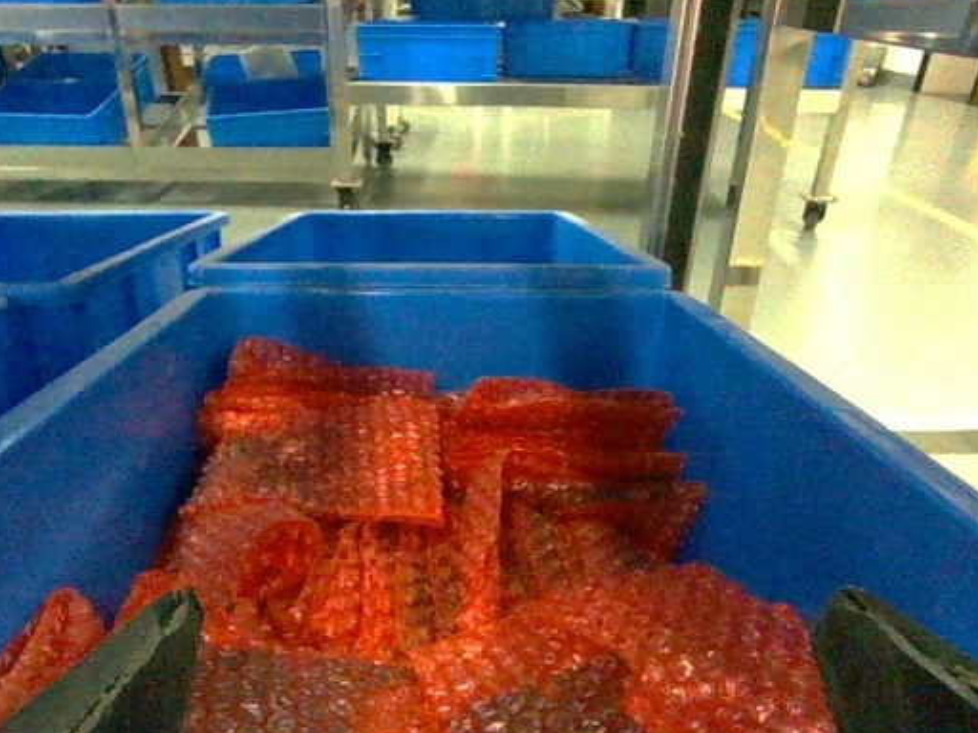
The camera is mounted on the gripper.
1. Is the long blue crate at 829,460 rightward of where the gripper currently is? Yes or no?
Yes.
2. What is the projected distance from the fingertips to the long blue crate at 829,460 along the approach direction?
About 19.1 cm, forward only.
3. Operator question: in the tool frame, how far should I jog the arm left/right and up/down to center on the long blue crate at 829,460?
It's 14.9 cm to the right and 9.4 cm down in the gripper's frame.
